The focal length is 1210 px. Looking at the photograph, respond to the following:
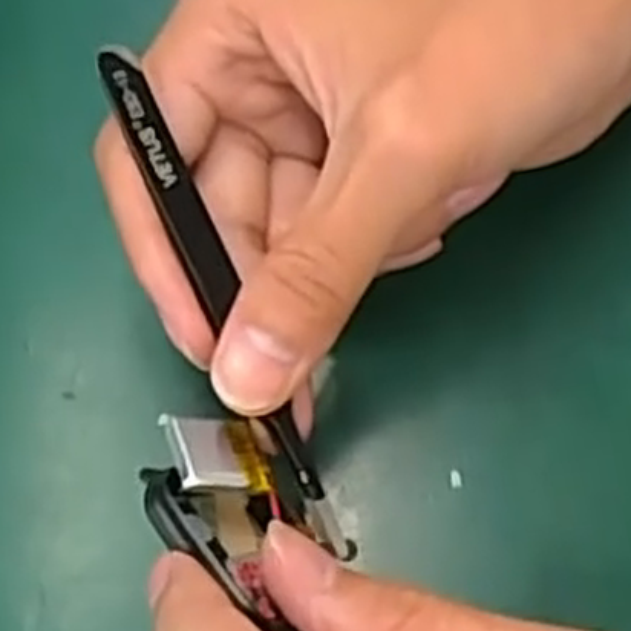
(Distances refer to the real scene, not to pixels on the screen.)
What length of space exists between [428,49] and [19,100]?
0.479ft

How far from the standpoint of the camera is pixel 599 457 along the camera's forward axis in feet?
0.99

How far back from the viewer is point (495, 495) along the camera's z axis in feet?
0.98

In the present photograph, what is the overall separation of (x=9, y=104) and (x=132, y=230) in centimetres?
10.5

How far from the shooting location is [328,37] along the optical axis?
0.851 ft

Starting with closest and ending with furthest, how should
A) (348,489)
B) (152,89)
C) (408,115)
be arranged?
(408,115) → (152,89) → (348,489)

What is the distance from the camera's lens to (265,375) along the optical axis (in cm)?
24.7

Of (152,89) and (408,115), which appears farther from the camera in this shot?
(152,89)

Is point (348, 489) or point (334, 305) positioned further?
point (348, 489)

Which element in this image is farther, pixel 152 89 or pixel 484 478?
pixel 484 478

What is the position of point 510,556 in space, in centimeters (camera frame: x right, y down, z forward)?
(4.7, 5.8, 29.5)

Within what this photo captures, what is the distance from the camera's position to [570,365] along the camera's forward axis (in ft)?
1.01

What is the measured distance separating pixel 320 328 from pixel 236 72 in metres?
0.06

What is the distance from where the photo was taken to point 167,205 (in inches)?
10.28

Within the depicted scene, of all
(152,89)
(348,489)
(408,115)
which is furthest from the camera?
(348,489)

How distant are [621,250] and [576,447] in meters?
0.06

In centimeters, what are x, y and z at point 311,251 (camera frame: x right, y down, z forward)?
(-0.1, -1.3, 24.8)

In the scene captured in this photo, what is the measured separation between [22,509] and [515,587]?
122mm

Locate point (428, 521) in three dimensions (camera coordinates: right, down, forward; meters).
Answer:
(0.027, 0.050, 0.296)

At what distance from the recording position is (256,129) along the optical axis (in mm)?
280

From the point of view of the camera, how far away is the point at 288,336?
24.8cm

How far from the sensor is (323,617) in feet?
0.74

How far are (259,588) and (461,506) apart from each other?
78 mm
